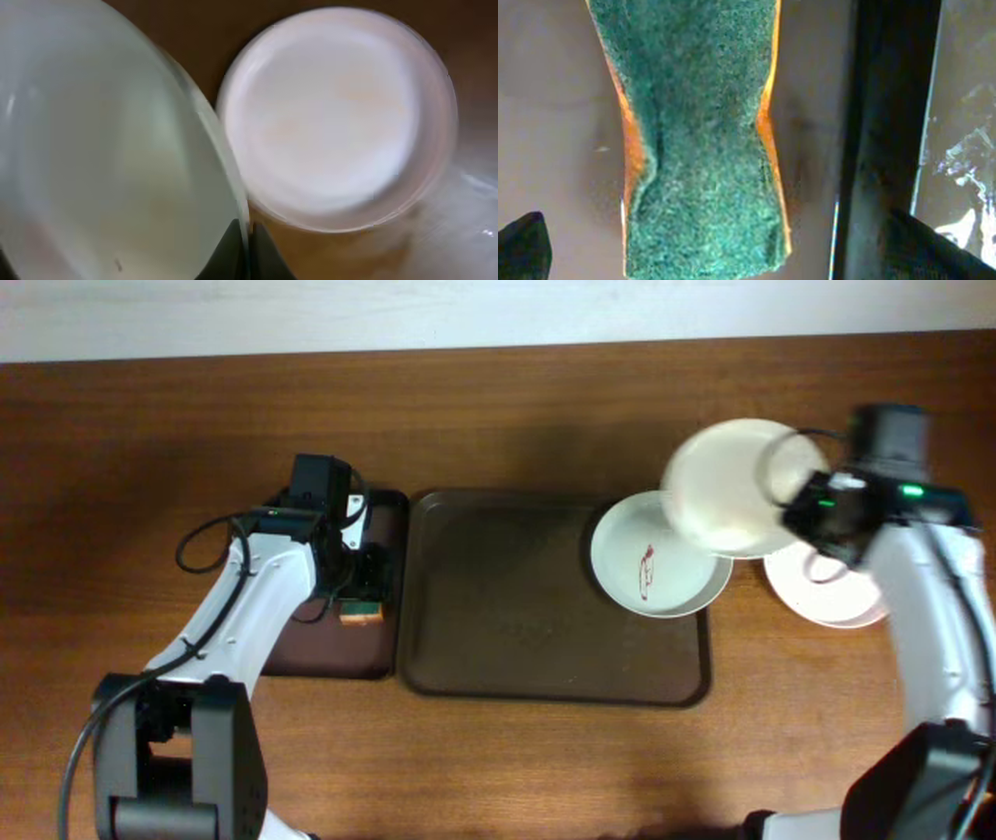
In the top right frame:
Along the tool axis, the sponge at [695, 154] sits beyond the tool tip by 2.9 cm.
